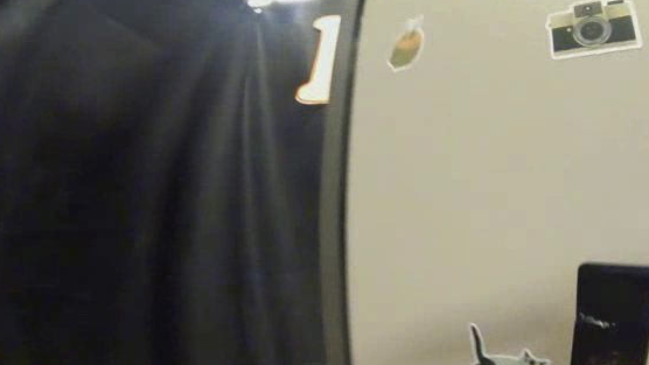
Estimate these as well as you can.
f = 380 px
Check whether the distance from the camera to the surface at (141, 301) is below 0.39 metres.
Options: No | Yes
No
What distance is the surface at (151, 252) from the camera at?
Options: 0.29 metres | 0.61 metres | 0.07 metres | 0.14 metres
0.61 metres
Please verify whether the lens is less than 0.71 metres from the surface at (145, 323).
Options: Yes | No
Yes
Tell me how far it is between the surface at (171, 62) and the surface at (151, 252).
Options: 0.76 metres | 1.53 metres | 0.19 metres | 0.38 metres
0.38 metres
How far into the scene is the surface at (160, 219), counting from the camera?
Options: 0.09 metres | 0.64 metres | 0.33 metres | 0.18 metres
0.64 metres
I'd like the distance from the camera to the surface at (171, 62).
Options: 1.28 metres | 0.63 metres | 0.31 metres | 2.58 metres
0.63 metres
How far is the surface at (145, 323) away from the surface at (141, 301)?
Options: 0.02 metres | 0.04 metres | 0.01 metres
0.04 metres
